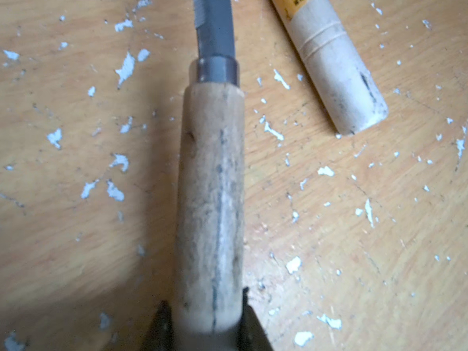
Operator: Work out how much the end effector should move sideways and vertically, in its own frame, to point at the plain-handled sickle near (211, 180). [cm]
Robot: It's 0.4 centimetres right and 4.6 centimetres up.
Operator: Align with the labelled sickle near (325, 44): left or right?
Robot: Pretty sure it's right.
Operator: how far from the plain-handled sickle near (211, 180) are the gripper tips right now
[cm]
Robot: The gap is 4.8 centimetres.
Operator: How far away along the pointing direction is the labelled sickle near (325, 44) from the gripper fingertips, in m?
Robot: About 0.081 metres along the axis.
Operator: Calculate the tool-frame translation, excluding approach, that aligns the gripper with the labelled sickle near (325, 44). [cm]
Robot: You'd move 6.2 centimetres right and 7.9 centimetres up.
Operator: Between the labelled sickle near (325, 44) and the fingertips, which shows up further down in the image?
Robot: In the image, the fingertips appear further down.
